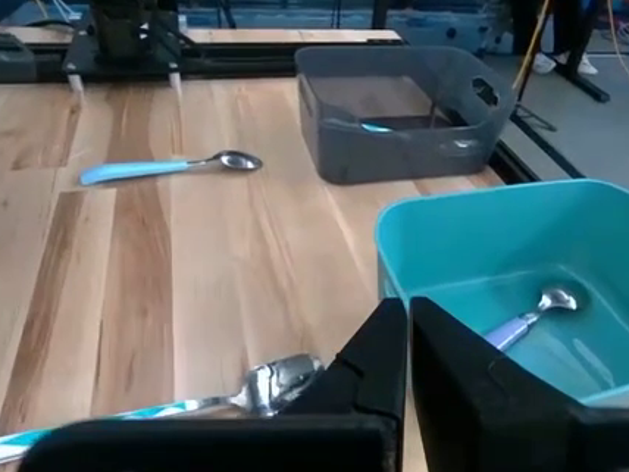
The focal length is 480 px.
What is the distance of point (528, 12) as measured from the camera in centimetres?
265.1

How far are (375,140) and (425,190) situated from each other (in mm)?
73

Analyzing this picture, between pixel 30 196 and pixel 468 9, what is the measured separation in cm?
358.5

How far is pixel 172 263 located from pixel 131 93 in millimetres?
294

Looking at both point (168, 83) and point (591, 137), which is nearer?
point (168, 83)

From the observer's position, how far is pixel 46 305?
0.33 meters

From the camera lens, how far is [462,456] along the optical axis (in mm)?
63

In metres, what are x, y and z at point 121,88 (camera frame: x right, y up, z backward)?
(-0.222, 0.170, -0.575)

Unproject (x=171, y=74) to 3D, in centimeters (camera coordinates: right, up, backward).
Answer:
(-16.7, 19.0, -57.9)

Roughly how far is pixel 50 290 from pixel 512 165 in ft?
1.33

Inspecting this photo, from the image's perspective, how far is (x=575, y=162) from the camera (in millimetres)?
2143

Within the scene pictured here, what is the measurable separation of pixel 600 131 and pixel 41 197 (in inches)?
106.55

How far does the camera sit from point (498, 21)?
318.6 centimetres

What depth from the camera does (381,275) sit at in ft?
0.91

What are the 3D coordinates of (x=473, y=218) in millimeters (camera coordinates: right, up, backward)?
(111, 12, -322)

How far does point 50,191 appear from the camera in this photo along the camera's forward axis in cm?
42.1

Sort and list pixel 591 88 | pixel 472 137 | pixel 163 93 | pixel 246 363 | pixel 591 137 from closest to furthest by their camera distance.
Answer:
pixel 246 363
pixel 472 137
pixel 163 93
pixel 591 137
pixel 591 88

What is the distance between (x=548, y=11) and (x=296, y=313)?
2.53m

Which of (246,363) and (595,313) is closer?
(246,363)

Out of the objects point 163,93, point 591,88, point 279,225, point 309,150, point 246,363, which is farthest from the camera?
point 591,88

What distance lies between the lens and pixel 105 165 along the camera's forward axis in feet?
1.45

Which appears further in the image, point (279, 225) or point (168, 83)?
point (168, 83)

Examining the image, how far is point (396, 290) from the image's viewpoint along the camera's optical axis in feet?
0.79
